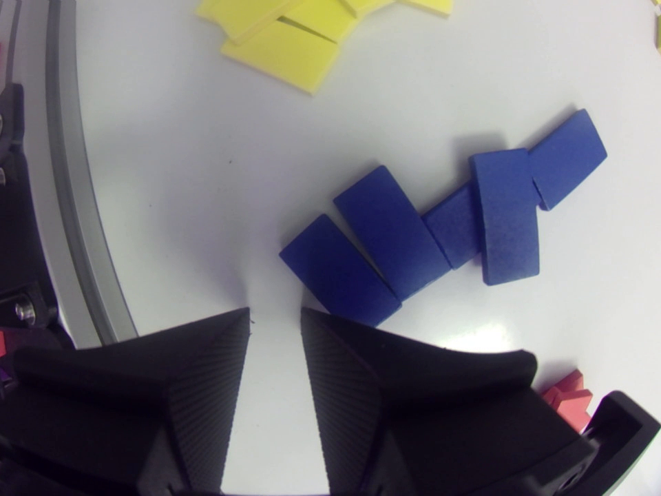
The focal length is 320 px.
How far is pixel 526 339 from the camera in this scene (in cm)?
10.7

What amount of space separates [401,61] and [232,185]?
0.257 feet

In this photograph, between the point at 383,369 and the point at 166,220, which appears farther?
the point at 166,220

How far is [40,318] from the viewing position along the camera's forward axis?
86 millimetres

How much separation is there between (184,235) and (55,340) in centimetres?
7.4

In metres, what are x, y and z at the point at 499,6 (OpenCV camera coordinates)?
(0.074, -0.094, 0.085)

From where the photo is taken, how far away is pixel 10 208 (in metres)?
0.07

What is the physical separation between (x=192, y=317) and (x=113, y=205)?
66mm

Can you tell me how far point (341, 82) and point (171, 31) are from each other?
0.276 feet

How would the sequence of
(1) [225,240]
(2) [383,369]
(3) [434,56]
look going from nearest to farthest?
(2) [383,369], (3) [434,56], (1) [225,240]

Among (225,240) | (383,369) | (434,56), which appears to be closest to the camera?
(383,369)

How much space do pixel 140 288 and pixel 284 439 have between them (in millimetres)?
100

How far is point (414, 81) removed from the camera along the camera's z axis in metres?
0.10

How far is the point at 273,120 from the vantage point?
10.6cm

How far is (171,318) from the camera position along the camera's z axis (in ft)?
0.42

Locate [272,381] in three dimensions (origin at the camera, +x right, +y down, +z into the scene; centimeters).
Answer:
(-2.3, 5.7, 12.5)

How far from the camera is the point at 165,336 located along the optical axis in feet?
0.24

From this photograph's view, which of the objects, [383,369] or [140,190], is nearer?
[383,369]

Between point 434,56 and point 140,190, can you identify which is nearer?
point 434,56

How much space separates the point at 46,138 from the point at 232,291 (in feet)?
0.38

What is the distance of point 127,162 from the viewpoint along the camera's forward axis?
11.7 centimetres

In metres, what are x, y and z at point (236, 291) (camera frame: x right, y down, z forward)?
(-0.037, 0.017, 0.120)

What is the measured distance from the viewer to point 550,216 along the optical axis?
0.323 feet
